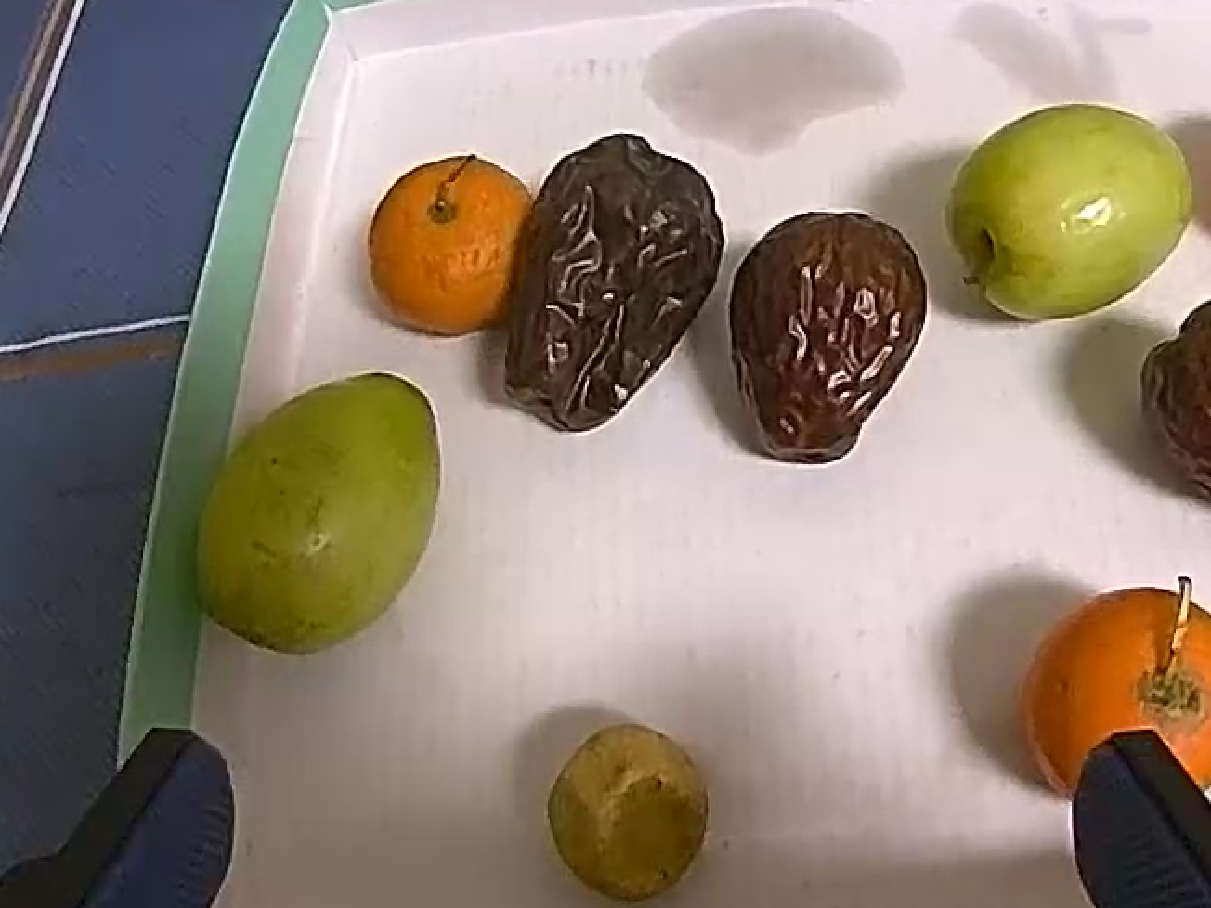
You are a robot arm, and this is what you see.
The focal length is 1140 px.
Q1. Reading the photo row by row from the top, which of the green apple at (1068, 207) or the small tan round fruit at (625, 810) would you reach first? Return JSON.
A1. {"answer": "the green apple"}

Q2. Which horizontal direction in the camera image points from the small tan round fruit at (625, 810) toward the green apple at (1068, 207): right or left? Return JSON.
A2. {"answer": "right"}

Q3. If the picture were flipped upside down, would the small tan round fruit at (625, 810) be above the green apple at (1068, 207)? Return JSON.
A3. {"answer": "yes"}

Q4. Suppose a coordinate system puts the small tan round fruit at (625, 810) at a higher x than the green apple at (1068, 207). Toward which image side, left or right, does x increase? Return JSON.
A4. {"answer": "left"}

